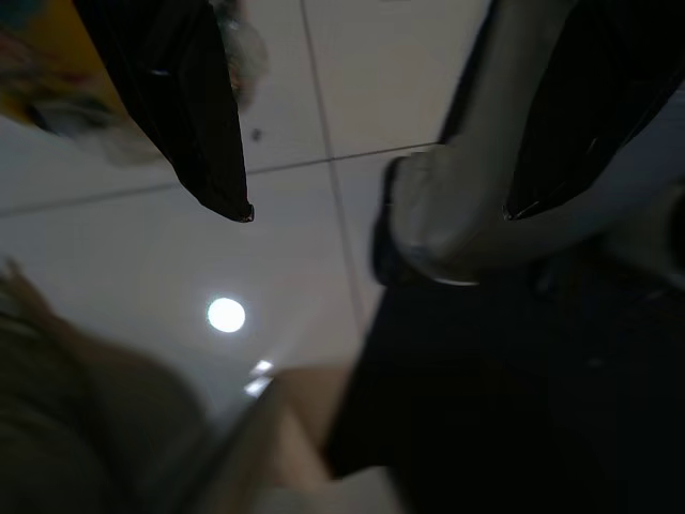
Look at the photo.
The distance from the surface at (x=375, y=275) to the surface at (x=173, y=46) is 56 centimeters.
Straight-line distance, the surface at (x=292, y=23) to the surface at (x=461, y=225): 53 centimeters.
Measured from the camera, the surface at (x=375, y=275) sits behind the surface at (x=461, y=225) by 40 centimeters.
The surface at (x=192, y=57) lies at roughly 7 centimeters from the camera.
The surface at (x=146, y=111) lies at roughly 7 centimeters from the camera.
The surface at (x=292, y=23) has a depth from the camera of 61 centimeters.
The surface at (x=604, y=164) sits 8 centimeters from the camera.
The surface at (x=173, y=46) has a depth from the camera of 7 centimeters.
